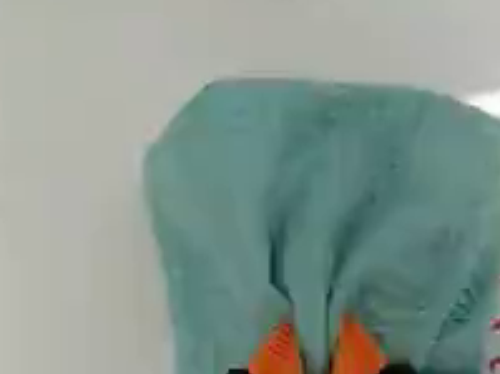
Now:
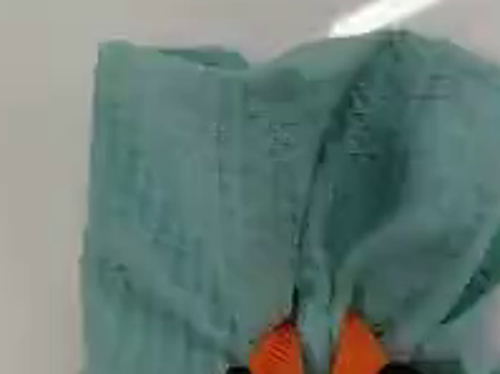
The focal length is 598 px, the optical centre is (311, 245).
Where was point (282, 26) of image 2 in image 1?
out of view
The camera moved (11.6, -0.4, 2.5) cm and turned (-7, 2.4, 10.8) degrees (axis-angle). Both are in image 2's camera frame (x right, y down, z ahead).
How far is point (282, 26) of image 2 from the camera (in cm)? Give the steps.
Match in image 1: out of view, so can't triangulate
Estimated depth ≈ 22.8 cm
